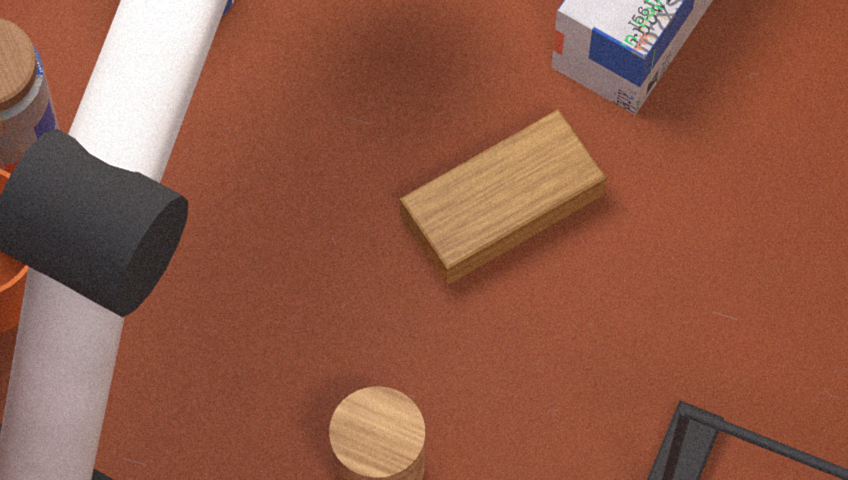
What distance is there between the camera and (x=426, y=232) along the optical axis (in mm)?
1804

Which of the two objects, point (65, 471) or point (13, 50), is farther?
point (13, 50)

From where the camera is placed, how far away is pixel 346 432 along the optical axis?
1.72m

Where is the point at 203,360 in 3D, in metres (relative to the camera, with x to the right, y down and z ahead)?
(-0.140, 0.076, 1.803)

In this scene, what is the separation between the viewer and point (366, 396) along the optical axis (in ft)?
5.66

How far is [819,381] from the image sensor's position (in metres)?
1.80

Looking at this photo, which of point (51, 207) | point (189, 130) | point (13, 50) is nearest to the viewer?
point (51, 207)

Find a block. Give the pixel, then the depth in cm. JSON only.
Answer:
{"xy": [502, 197], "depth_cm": 181.4}

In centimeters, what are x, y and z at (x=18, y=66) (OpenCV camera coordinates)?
(-24.5, -10.5, 172.0)

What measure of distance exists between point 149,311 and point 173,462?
103mm

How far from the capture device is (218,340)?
71.18 inches

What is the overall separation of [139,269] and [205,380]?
336mm

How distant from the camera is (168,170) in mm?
1854

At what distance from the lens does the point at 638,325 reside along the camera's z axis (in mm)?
1814

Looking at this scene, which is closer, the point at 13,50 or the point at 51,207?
the point at 51,207

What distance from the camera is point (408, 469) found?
67.53 inches

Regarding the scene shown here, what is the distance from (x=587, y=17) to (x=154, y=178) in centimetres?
41.1

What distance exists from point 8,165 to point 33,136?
0.101 feet
